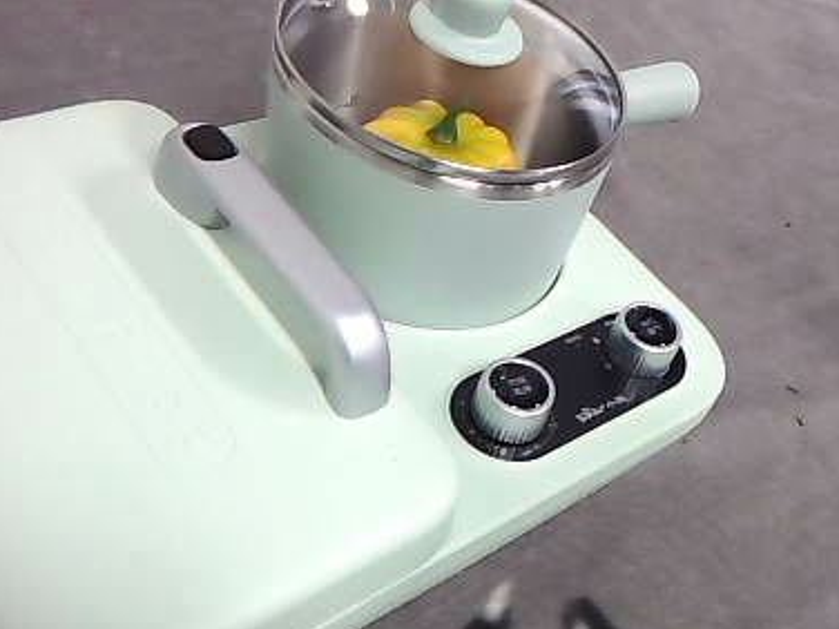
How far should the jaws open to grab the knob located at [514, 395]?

0.033 meters

